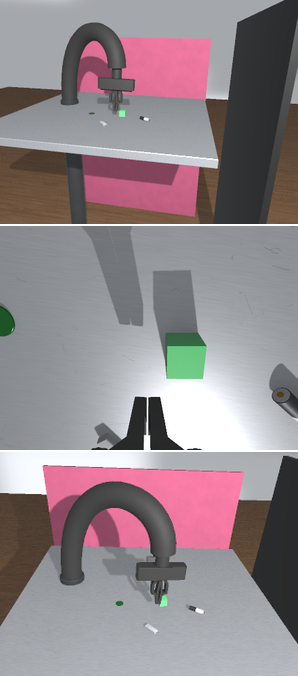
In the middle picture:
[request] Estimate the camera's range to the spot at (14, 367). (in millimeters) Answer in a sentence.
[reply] The spot at (14, 367) is at a depth of 149 millimeters.
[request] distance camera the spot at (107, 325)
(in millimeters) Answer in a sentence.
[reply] The picture puts the spot at (107, 325) at a depth of 131 millimeters.
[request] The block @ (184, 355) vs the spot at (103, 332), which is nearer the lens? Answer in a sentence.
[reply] Comparing how far the block @ (184, 355) and the spot at (103, 332) are from the camera, the nearer is the block @ (184, 355).
